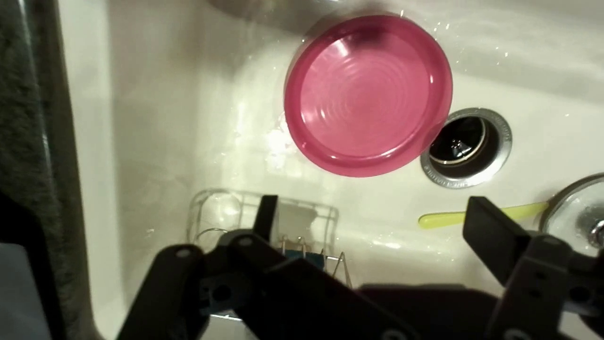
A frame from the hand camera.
So is the pink plate located at (368, 96) further from the camera than 7 in, would you say?
yes
How far does point (550, 208) lie from the point of view of this shot?
18.6 in
In this picture, how far from the camera is point (583, 249)?
19.3 in
what depth is point (303, 213) at
19.0 in
Please tell me whether point (570, 52) or point (538, 314) is farther from the camera.
point (570, 52)
I want to know how far the pink plate located at (368, 96) is from point (538, 314).
13.5 in
How far would I have to move to get from point (570, 52) to point (375, 194) in a straight line?
10.5 in
